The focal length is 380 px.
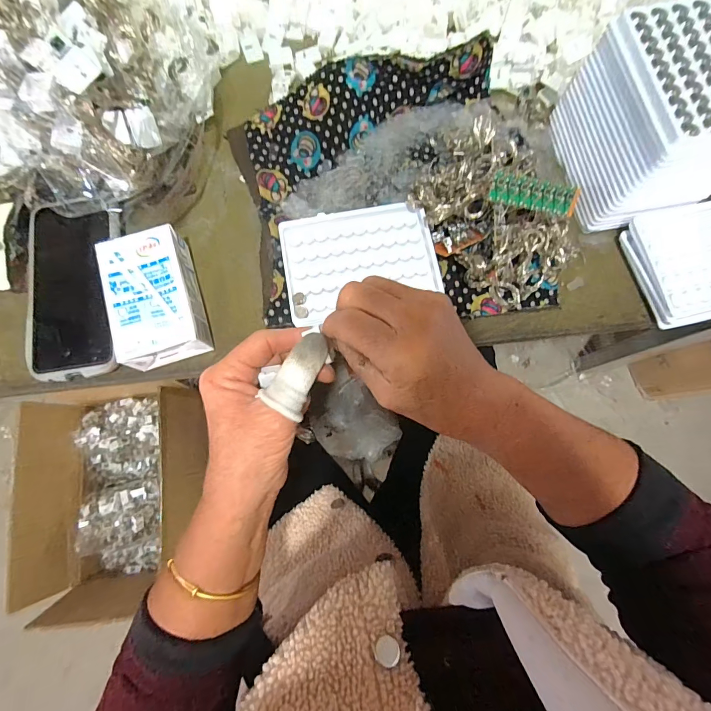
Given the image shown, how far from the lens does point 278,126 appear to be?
372 mm

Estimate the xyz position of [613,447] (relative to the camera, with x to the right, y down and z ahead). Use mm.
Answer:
(177, 64, 262)

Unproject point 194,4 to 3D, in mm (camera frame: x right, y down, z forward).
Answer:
(-168, -367, 397)

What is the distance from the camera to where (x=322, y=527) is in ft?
1.410

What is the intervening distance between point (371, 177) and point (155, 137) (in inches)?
7.49

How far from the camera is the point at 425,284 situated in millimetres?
327

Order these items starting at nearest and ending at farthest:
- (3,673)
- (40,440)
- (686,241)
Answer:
(686,241) < (40,440) < (3,673)

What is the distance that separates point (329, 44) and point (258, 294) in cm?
28.5

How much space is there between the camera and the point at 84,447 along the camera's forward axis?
0.838 meters

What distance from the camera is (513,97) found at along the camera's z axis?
39.3 cm

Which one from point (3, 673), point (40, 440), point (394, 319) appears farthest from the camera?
point (3, 673)

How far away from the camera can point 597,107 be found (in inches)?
12.85

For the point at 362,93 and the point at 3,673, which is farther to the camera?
the point at 3,673

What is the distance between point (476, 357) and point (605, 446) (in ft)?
0.376

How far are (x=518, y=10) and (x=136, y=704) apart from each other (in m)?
0.657

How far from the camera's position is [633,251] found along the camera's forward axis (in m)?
0.341

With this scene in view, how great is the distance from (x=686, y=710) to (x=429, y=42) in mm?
511

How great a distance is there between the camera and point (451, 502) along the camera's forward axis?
401 mm

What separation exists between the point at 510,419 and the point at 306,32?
45.4 cm

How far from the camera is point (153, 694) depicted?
0.775ft

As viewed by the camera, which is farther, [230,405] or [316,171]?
[316,171]

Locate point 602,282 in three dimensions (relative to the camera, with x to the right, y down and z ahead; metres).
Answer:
(0.225, -0.067, 0.346)
